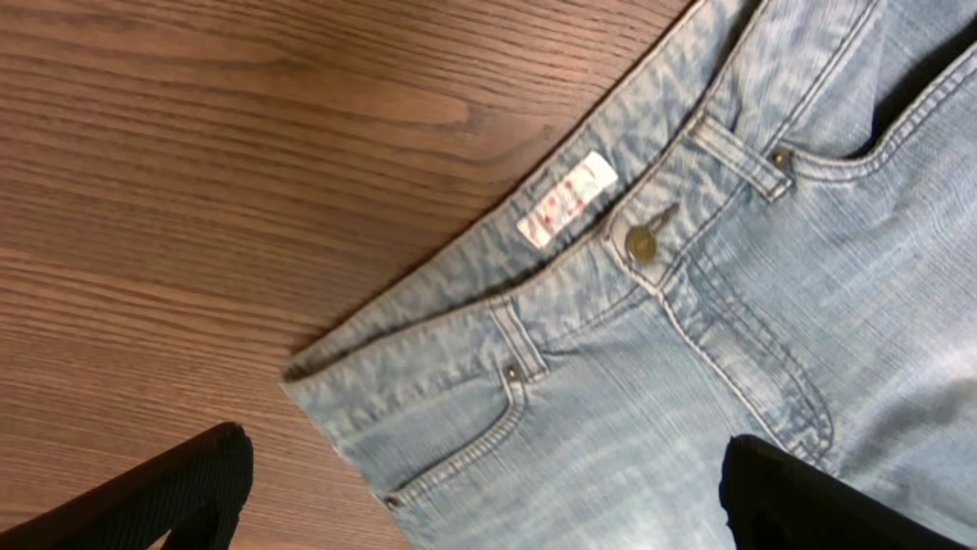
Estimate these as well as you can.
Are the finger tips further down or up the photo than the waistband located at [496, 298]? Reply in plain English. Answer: In the photo, the finger tips appear further down.
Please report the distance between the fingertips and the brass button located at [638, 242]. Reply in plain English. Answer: Approximately 181 millimeters.
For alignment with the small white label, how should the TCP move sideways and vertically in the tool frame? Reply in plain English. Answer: Adjust 49 millimeters to the right and 11 millimeters up.
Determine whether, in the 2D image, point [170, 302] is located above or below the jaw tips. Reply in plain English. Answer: In the 2D image, point [170, 302] is above the jaw tips.
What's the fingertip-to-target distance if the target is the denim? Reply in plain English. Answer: It measures 188 millimeters.
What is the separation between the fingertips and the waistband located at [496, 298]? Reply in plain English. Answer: 165 millimeters.
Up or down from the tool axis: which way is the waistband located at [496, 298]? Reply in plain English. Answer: For pointing at the waistband located at [496, 298], the required vertical shift in the end effector's frame is down.
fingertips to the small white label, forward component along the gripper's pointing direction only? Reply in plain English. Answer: Around 165 millimeters to go.
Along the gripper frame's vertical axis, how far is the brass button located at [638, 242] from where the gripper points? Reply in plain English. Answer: The gripper's vertical error to the brass button located at [638, 242], expressed in its own frame, is 23 millimeters down.
